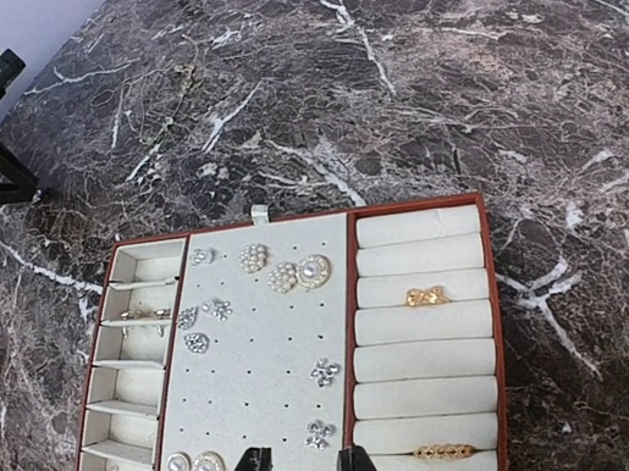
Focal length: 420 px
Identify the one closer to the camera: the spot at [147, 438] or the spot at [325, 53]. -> spot at [147, 438]
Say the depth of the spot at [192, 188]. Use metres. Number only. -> 0.27
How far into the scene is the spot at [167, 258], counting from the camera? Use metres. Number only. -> 0.25
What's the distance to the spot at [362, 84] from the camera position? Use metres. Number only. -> 0.27
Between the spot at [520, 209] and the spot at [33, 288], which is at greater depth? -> spot at [33, 288]
